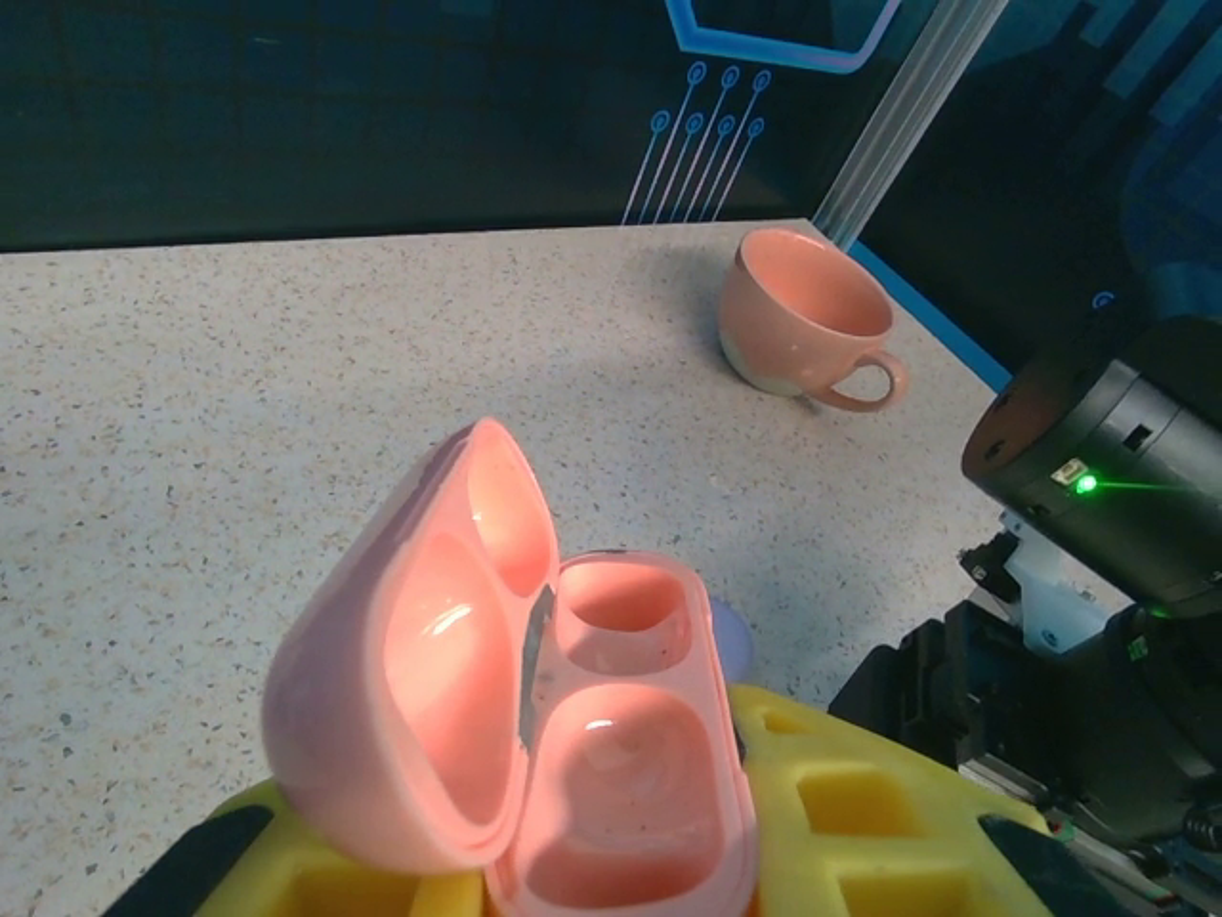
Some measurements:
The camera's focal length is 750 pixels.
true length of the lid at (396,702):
42 mm.
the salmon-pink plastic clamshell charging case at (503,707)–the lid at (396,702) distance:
17 mm.
